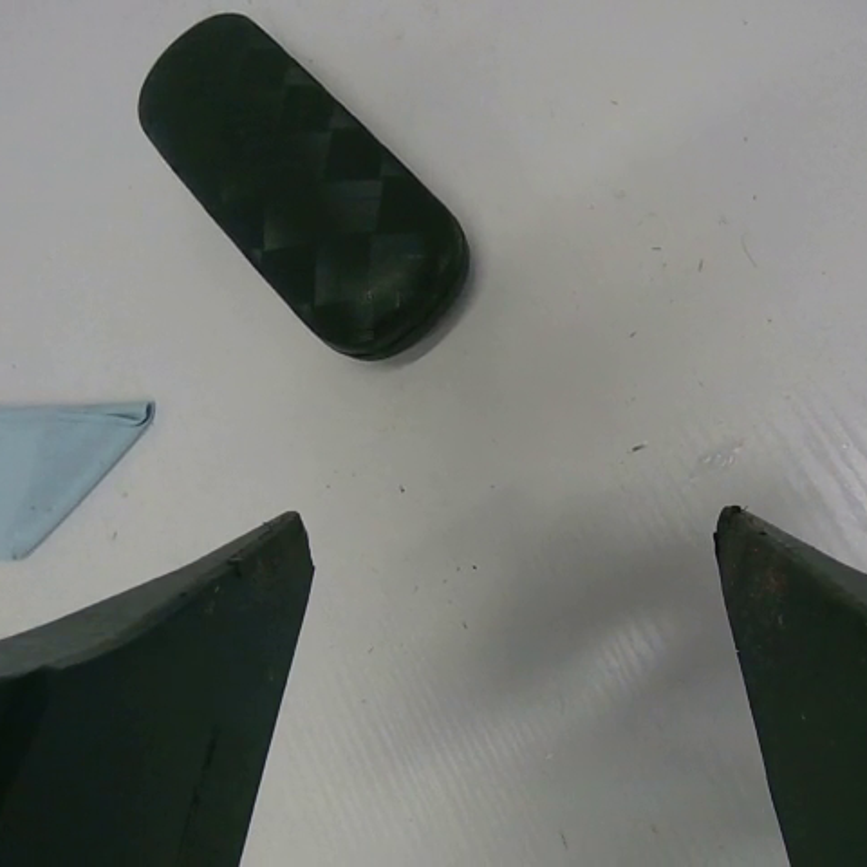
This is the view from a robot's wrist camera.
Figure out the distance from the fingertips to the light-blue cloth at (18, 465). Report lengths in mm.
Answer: 258 mm
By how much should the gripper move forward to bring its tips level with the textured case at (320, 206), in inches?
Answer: 4.7 in
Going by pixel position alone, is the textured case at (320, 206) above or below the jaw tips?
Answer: above
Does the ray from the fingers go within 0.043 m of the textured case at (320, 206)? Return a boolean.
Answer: false
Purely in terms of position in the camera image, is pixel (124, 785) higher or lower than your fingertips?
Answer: lower
